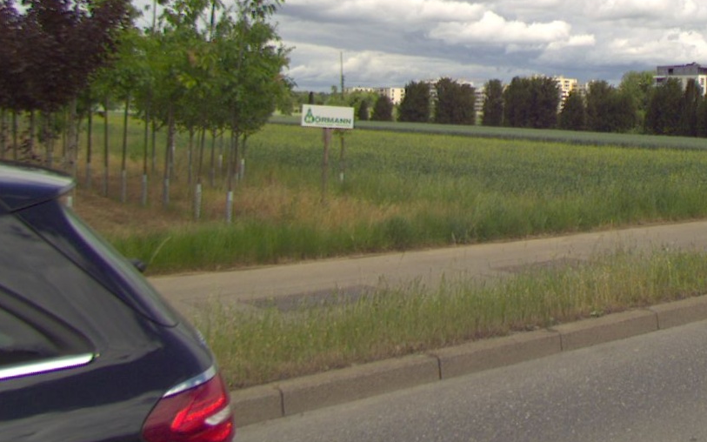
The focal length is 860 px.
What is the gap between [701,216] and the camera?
723 inches

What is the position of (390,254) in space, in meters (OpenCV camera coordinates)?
(0.60, 0.49, 13.69)

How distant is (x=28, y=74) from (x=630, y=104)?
66.0 meters

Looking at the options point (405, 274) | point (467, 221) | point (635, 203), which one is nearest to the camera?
point (405, 274)

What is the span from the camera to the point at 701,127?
66327 millimetres

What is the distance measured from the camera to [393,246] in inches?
561

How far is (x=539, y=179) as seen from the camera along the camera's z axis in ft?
74.9

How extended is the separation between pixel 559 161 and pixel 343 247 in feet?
55.3

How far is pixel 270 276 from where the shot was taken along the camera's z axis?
1188 centimetres

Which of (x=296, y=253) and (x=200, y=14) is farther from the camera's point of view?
(x=200, y=14)

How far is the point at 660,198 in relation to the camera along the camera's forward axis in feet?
60.0

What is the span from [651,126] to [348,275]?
210ft

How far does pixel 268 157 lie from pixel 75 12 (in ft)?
59.6

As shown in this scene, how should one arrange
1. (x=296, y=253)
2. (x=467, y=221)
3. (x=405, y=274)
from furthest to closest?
(x=467, y=221)
(x=296, y=253)
(x=405, y=274)

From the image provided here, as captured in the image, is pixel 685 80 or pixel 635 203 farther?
pixel 685 80

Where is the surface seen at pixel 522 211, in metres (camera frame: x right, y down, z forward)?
(3.11, -0.15, 15.75)

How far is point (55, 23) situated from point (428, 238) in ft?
24.0

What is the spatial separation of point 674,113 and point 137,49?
57844 mm

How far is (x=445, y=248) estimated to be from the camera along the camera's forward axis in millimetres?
14141

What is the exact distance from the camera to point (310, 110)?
18.7 m

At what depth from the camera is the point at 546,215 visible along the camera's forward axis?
16252 millimetres

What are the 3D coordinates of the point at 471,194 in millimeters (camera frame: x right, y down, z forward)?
(2410, -512, 17424)

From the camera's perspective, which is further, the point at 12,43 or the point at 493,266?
the point at 12,43
